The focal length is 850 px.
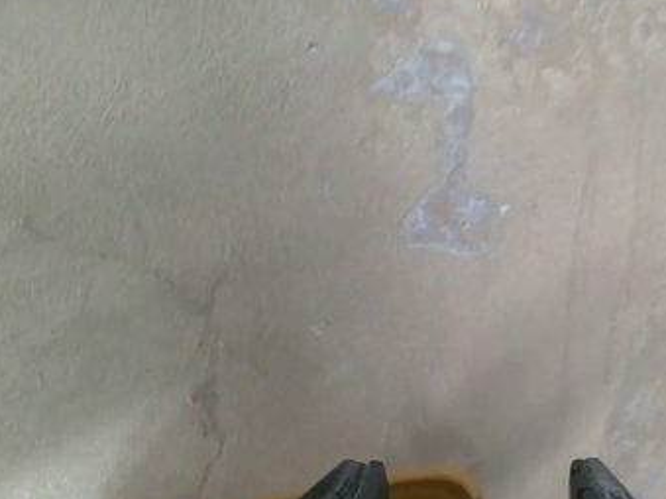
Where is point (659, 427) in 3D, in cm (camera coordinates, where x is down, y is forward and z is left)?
(6.4, 28.7, -11.7)

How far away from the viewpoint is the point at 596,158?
0.26m

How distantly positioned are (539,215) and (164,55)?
0.12m

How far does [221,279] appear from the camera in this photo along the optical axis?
199mm

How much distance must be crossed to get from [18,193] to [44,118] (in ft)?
0.05

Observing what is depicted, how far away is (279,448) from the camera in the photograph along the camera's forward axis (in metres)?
0.21

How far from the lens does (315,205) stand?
0.21m

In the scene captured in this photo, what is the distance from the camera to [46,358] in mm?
181

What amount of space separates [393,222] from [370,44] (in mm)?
44

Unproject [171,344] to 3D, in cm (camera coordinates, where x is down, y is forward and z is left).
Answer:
(2.1, 19.4, 3.4)

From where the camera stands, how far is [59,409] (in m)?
0.18

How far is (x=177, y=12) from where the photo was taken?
0.19 metres

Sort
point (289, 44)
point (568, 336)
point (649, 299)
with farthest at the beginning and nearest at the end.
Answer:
1. point (649, 299)
2. point (568, 336)
3. point (289, 44)

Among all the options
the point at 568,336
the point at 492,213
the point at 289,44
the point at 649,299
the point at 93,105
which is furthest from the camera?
the point at 649,299

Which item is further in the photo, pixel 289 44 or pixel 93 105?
pixel 289 44

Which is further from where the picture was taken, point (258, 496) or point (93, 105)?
point (258, 496)

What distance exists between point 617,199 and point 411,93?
88mm

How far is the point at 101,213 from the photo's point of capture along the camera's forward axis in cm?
18.5

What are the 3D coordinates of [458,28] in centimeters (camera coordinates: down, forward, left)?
(-5.9, 23.0, -3.4)

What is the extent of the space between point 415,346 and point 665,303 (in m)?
0.11

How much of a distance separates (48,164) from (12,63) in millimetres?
19

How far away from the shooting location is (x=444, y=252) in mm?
232
